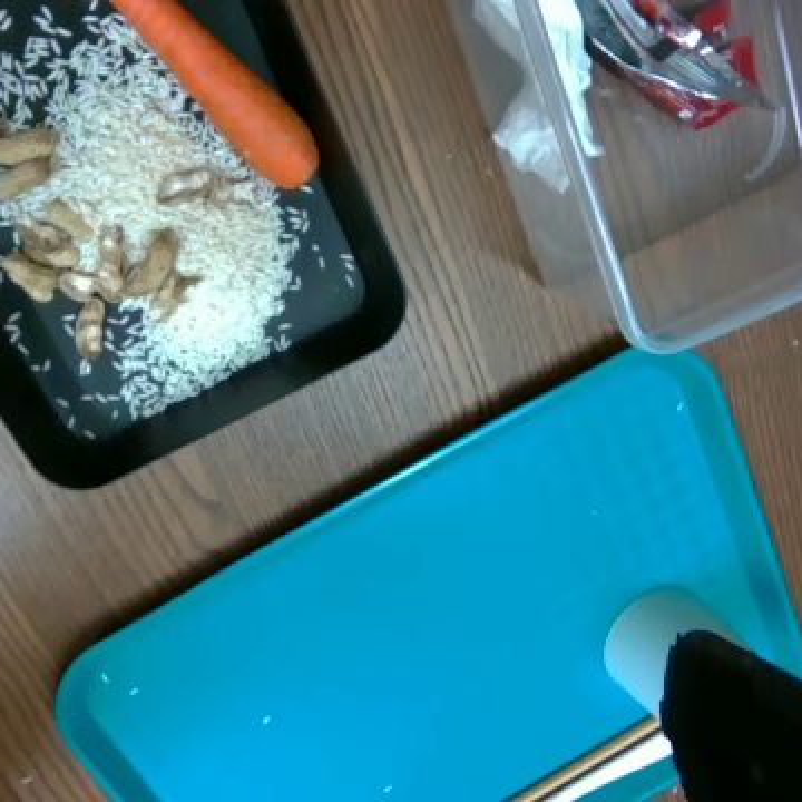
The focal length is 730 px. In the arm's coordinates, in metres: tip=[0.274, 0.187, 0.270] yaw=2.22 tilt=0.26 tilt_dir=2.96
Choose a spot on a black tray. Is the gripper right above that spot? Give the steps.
Black tray: at (85, 446)
Going straight down, the gripper lands at: (213, 320)
Gap right in the image ~ -0.065 m
Gap up in the image ~ -0.062 m
Image right, in the arm's axes = (cos(yaw), sin(yaw)) = (cos(2.22), sin(2.22)) = (-0.605, 0.797)
Image up, in the arm's axes = (-sin(yaw), cos(yaw)) = (-0.797, -0.605)
Move = gap right * image right + gap up * image up = -0.065 * (-0.605, 0.797) + (-0.062) * (-0.797, -0.605) = (0.089, -0.014) m
Goal = tip + move = (0.274, 0.187) + (0.089, -0.014) = (0.363, 0.173) m
Length of the move = sqrt(0.089**2 + (-0.014)**2) = 0.090 m
Lined up (within 0.02 m)? 0.090 >= 0.02, so no
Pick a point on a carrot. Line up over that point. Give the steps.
Carrot: at (259, 123)
Going straight down, the gripper lands at: (213, 320)
Gap right in the image ~ 0.022 m
Gap up in the image ~ 0.088 m
Image right, in the arm's axes = (cos(yaw), sin(yaw)) = (cos(2.22), sin(2.22)) = (-0.605, 0.797)
Image up, in the arm's axes = (-sin(yaw), cos(yaw)) = (-0.797, -0.605)
Move = gap right * image right + gap up * image up = 0.022 * (-0.605, 0.797) + 0.088 * (-0.797, -0.605) = (-0.083, -0.036) m
Goal = tip + move = (0.274, 0.187) + (-0.083, -0.036) = (0.191, 0.151) m
Length of the move = sqrt((-0.083)**2 + (-0.036)**2) = 0.090 m
Lined up already (within 0.02 m)? 0.090 >= 0.02, so no
